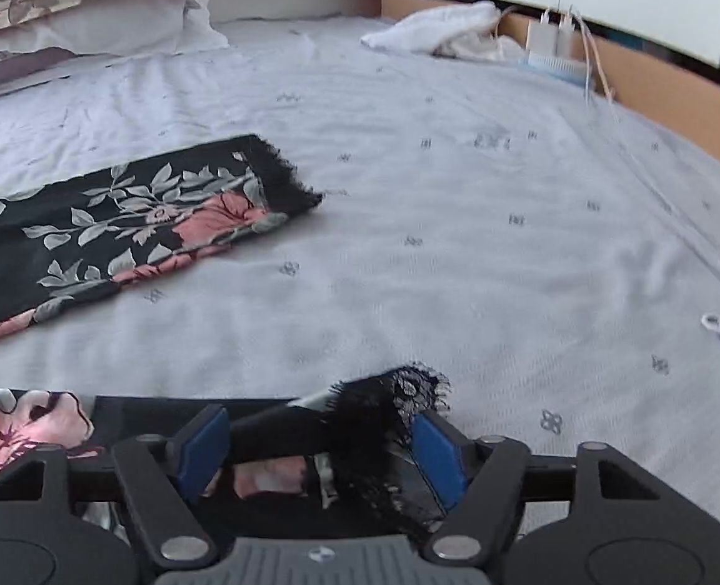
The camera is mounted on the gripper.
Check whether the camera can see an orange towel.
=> No
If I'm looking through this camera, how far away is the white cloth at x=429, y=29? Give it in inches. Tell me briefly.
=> That's 32.8 in.
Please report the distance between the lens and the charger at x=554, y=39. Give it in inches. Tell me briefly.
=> 27.9 in, roughly.
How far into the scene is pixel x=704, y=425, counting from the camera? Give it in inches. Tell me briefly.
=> Estimated at 7.2 in.
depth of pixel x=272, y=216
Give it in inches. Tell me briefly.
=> I'd say 12.2 in.
